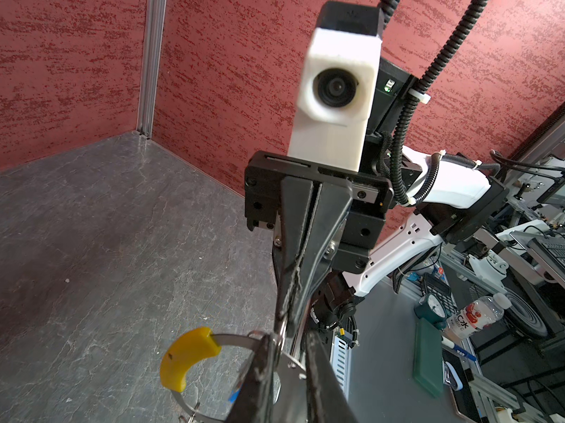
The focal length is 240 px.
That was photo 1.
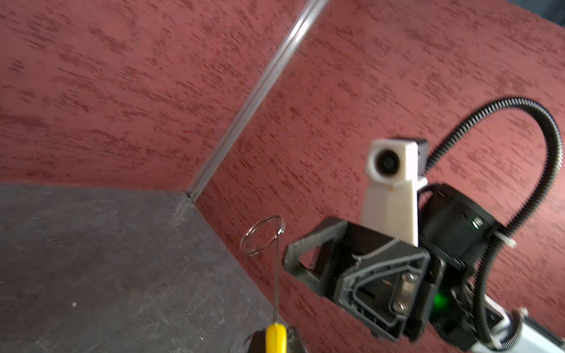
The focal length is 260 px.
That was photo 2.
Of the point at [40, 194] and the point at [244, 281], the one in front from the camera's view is the point at [40, 194].
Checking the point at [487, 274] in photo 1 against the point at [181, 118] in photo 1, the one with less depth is the point at [181, 118] in photo 1.
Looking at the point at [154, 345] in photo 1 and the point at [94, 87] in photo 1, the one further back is the point at [94, 87] in photo 1.
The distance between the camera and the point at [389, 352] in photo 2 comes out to 0.682 m.
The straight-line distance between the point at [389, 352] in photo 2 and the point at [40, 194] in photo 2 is 0.899 m.
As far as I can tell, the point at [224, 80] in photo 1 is 0.715 m from the camera.
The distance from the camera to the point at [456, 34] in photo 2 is 0.694 m.
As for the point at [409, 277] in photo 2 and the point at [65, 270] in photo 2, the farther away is the point at [65, 270] in photo 2.
